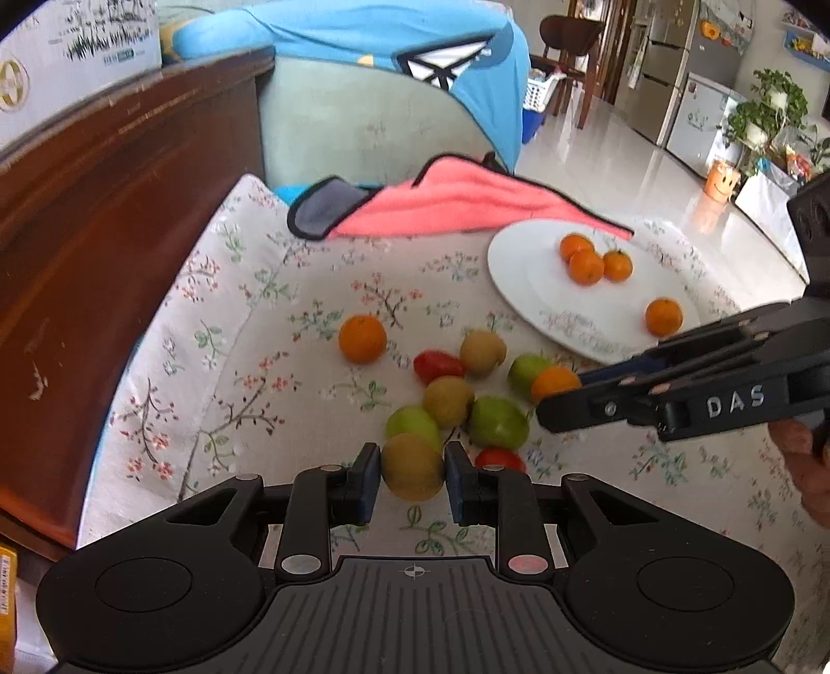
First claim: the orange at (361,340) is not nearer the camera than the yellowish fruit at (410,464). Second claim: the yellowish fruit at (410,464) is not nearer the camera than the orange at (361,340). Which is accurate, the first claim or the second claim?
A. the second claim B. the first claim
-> B. the first claim
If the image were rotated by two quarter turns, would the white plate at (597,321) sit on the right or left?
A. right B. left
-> B. left
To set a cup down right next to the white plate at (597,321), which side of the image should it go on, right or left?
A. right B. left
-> A. right
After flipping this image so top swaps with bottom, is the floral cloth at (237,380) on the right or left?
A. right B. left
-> B. left
